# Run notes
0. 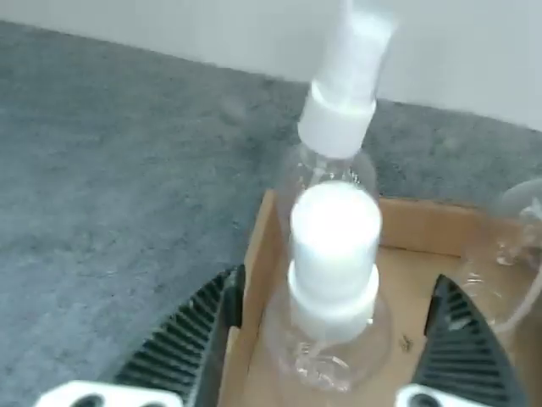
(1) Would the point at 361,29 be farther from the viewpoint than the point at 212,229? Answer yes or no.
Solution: No.
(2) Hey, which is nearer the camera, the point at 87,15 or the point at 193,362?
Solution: point at 193,362
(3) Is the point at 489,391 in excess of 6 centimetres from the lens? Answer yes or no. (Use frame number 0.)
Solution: Yes.
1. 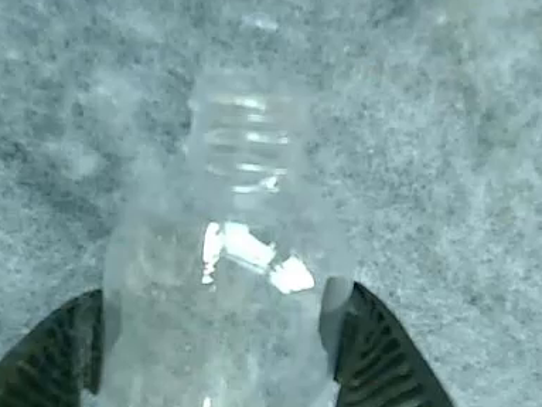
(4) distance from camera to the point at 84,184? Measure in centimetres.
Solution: 13.3
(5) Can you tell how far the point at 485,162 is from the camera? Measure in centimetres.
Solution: 14.4
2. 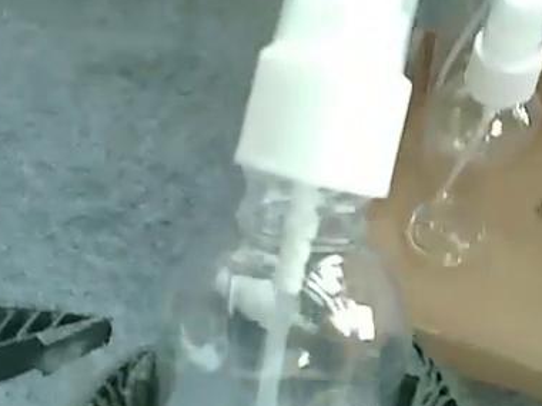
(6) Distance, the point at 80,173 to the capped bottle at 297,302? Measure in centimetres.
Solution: 25.1
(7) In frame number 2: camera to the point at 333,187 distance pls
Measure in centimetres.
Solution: 10.0
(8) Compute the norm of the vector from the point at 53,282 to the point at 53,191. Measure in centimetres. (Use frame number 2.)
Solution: 5.2
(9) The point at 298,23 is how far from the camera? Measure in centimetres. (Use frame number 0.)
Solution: 29.0
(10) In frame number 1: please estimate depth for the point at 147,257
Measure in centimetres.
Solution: 12.9
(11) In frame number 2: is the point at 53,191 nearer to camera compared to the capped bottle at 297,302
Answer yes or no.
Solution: No.
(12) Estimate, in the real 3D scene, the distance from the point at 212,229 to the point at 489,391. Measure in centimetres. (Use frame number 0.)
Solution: 19.1
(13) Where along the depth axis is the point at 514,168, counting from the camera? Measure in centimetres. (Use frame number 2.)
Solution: 31.4
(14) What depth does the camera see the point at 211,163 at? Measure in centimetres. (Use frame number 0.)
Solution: 28.0
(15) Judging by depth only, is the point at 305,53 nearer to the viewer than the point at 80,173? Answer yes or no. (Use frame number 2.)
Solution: Yes.
